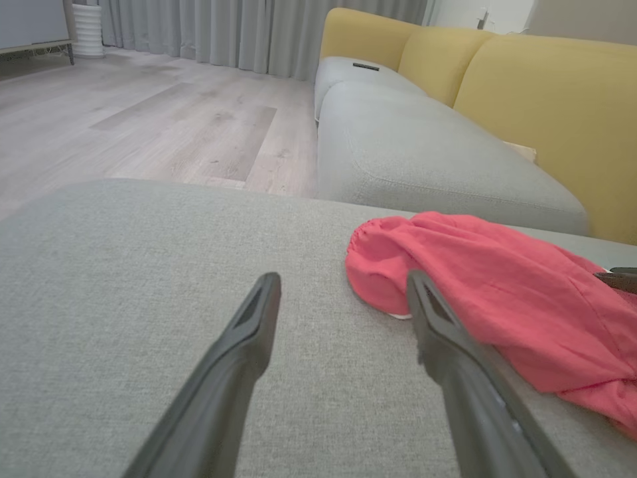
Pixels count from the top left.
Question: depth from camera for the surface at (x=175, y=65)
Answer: about 2.96 m

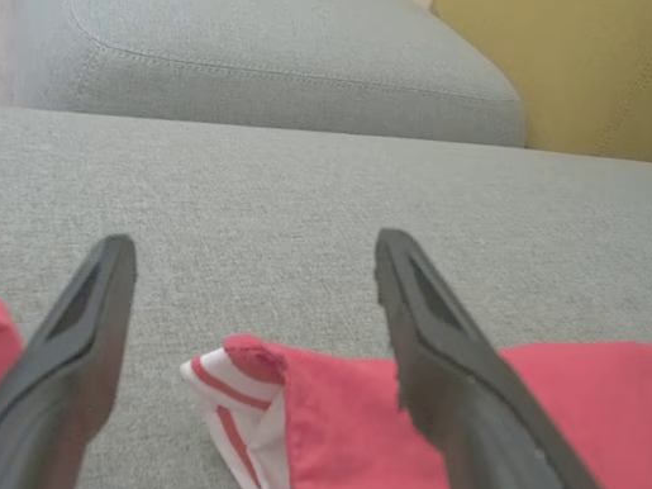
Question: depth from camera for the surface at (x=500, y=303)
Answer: about 0.29 m

